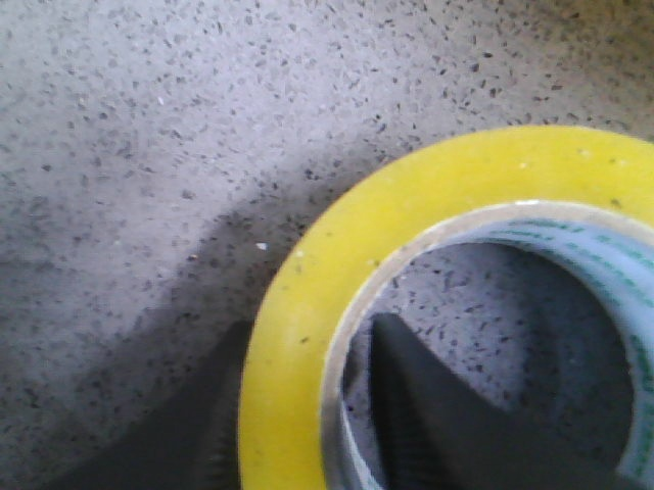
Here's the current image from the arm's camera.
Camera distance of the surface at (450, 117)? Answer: 15.1 cm.
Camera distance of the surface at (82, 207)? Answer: 15.6 cm.
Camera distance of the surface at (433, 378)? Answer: 8.1 cm.
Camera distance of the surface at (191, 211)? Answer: 15.3 cm.
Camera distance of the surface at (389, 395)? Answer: 9.2 cm.
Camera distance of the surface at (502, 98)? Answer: 15.0 cm.
